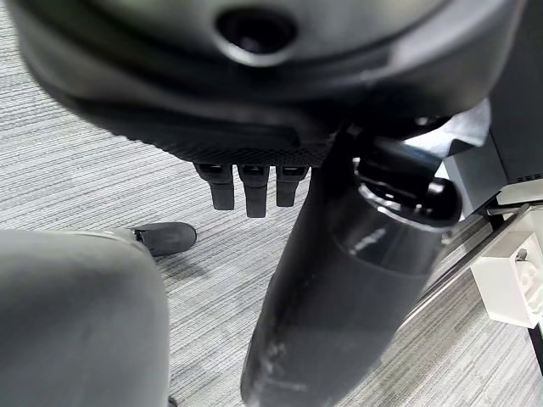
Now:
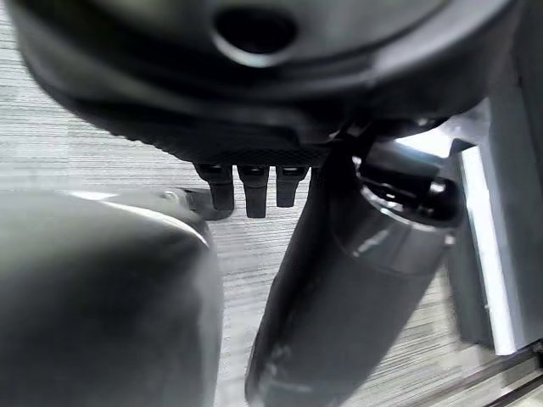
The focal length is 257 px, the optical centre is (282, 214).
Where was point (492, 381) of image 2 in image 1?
[459, 249]
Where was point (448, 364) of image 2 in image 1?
hidden
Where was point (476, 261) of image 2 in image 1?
hidden
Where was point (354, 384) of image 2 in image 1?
on the gripper
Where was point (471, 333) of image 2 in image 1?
hidden
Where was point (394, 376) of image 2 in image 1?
hidden
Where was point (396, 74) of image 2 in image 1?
on the gripper
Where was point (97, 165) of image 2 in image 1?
[16, 162]
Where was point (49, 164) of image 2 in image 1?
out of view
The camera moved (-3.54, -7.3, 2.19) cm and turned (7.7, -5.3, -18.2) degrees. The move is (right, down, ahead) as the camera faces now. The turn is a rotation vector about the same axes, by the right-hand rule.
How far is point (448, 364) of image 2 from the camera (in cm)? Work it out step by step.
Same point in image 1: hidden, so can't triangulate
Depth ≈ 71.3 cm
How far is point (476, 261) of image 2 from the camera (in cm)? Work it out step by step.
Same point in image 1: hidden, so can't triangulate
Depth ≈ 61.3 cm
